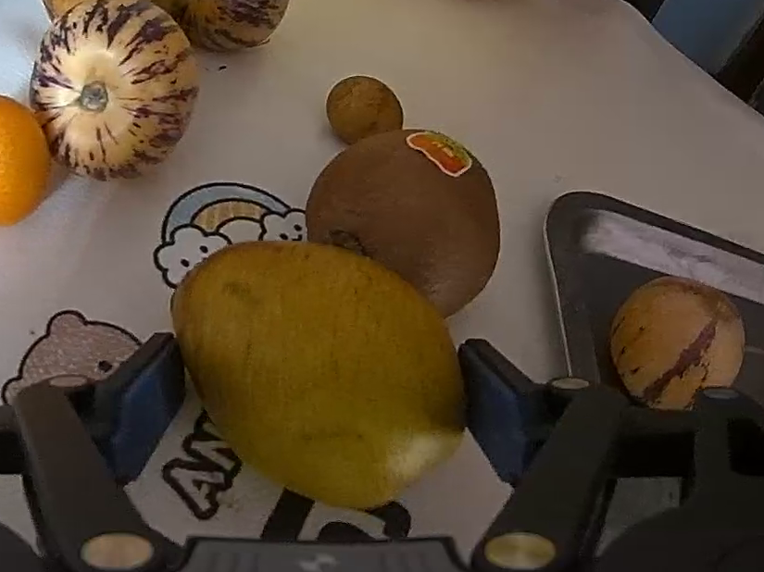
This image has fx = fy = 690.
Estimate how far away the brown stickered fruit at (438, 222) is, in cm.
19.0
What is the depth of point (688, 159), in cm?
36.2
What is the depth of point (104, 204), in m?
0.20
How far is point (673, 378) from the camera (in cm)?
19.1
